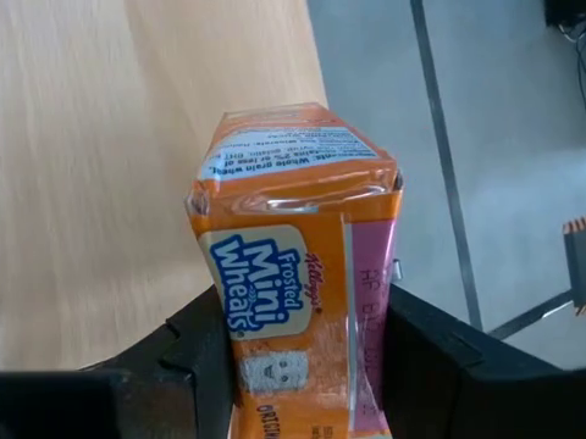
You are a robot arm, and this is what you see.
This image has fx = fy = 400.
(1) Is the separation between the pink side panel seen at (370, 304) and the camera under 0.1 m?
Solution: yes
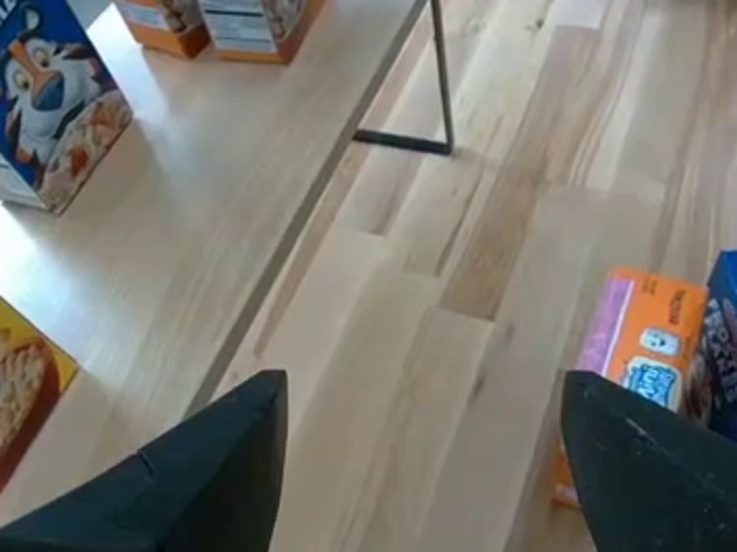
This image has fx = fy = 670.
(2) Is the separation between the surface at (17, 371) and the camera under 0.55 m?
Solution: yes
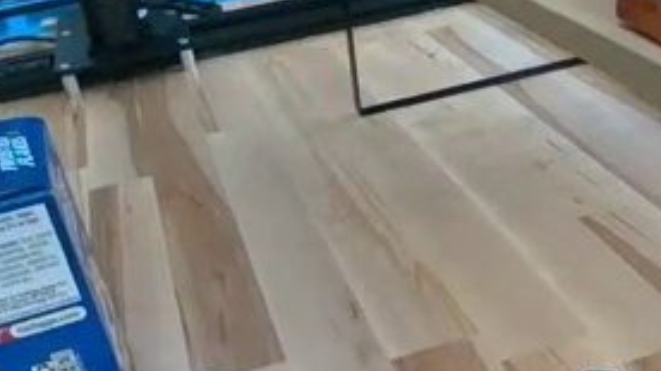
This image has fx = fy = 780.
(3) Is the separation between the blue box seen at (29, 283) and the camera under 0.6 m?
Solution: yes
